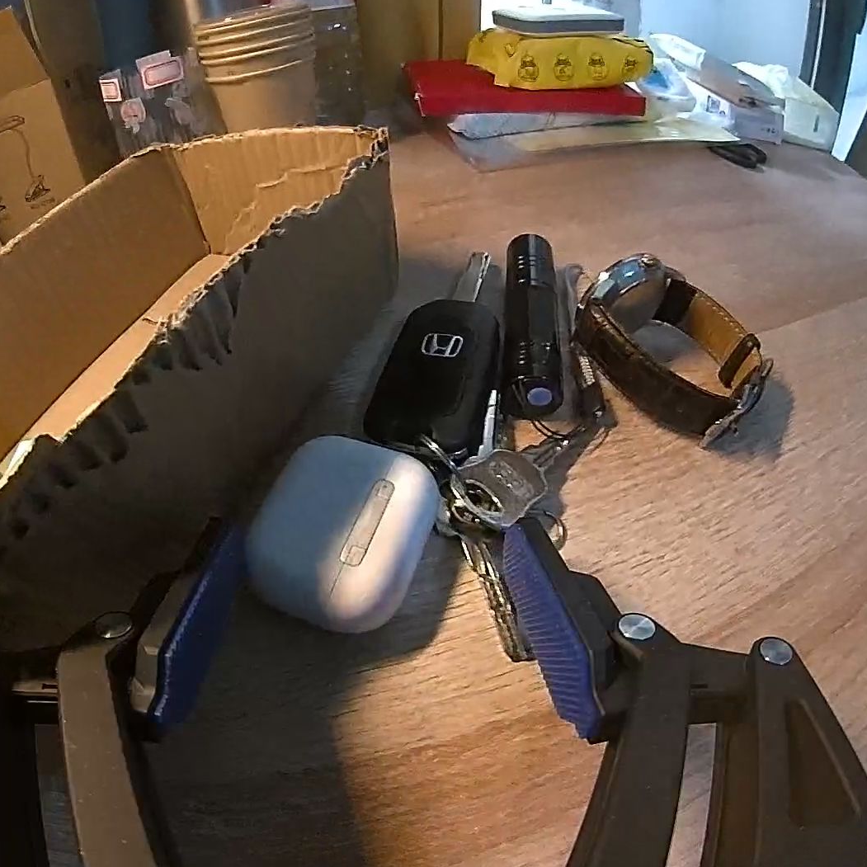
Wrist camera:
Operator: How wide is the white earbud case located at column 345, row 533, for grasping purposes?
[A] 4.4 cm [B] 2.4 cm [C] 1.3 cm
Robot: A
Operator: Can you tell me whether the black flashlight located at column 534, row 327 or the white earbud case located at column 345, row 533 is closer to the camera?
[A] the black flashlight [B] the white earbud case
Robot: B
Operator: Tell me the distance between the camera and the leather-strap watch located at column 671, row 339.
[A] 18.1 cm [B] 9.9 cm
Robot: A
